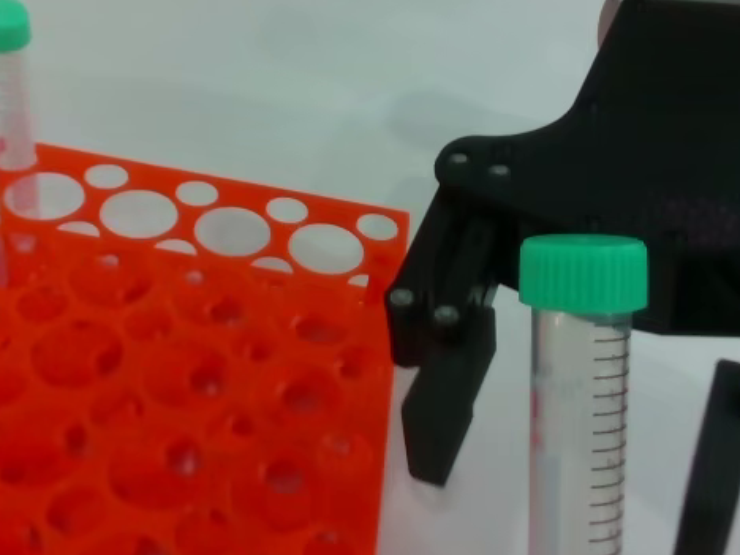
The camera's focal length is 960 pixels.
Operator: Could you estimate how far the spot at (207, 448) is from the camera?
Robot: around 30.2 cm
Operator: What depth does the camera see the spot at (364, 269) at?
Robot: around 36.6 cm
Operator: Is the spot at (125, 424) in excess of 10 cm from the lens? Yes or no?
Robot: yes
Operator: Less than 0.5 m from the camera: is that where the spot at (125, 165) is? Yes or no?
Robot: yes
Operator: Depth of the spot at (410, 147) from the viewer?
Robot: around 51.8 cm
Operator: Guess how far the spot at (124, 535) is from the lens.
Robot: around 27.5 cm
